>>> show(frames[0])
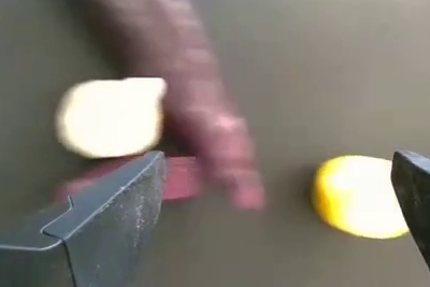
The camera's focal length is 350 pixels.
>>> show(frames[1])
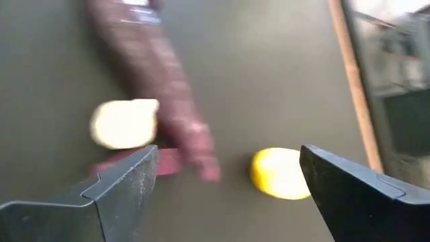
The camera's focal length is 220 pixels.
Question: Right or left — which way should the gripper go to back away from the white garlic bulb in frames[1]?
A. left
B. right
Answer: B

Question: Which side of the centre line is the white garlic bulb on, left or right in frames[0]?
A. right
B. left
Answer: B

